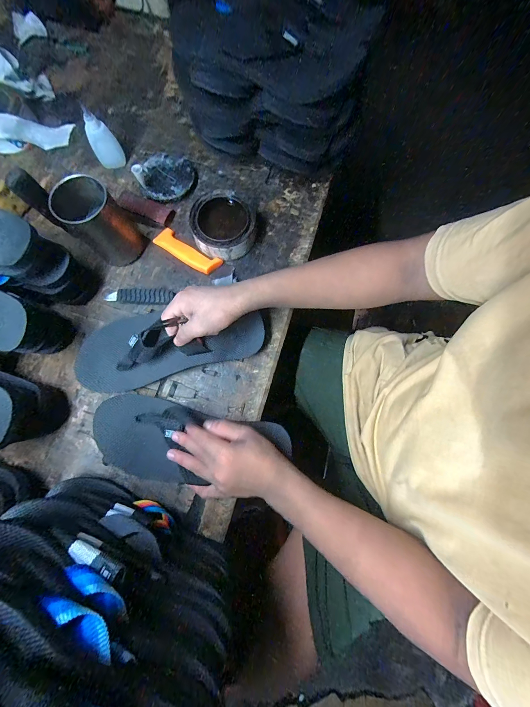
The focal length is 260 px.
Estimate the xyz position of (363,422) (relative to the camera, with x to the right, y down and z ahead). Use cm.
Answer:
(15.7, 11.0, 41.8)

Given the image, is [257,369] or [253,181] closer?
[257,369]

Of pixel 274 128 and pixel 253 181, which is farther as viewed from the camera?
pixel 253 181

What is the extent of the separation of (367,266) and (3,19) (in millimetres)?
940

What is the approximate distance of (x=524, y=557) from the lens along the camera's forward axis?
198 mm

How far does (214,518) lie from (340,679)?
217mm

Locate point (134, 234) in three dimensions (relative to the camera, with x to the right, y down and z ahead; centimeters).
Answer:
(-21.8, -19.9, 43.9)

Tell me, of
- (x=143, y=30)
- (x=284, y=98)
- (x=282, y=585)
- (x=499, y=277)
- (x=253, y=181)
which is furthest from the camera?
(x=143, y=30)

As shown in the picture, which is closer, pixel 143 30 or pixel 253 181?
pixel 253 181

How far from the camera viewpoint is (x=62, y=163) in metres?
0.499

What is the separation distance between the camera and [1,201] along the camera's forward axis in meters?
0.439

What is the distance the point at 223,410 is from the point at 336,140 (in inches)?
18.58

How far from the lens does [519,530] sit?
20.3 cm

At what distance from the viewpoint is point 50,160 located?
0.506m

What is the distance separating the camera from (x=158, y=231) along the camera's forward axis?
45.9 centimetres

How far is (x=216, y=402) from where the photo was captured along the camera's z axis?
16.38 inches

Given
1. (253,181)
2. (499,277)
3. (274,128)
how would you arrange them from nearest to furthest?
1. (499,277)
2. (274,128)
3. (253,181)

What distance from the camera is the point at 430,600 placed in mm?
256

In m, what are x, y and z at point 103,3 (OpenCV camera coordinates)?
(-0.335, -0.724, 0.544)

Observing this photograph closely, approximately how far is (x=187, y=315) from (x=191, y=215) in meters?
0.202

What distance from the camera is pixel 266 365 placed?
433 millimetres

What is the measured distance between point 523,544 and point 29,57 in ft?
3.569

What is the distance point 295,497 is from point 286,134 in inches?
21.76
